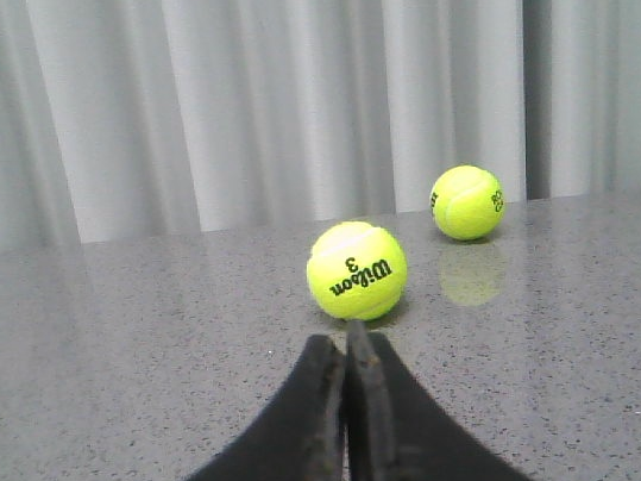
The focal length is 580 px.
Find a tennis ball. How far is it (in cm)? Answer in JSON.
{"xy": [357, 264], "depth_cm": 37.0}
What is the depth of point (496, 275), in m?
0.453
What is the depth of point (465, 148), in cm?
66.5
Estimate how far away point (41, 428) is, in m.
0.318
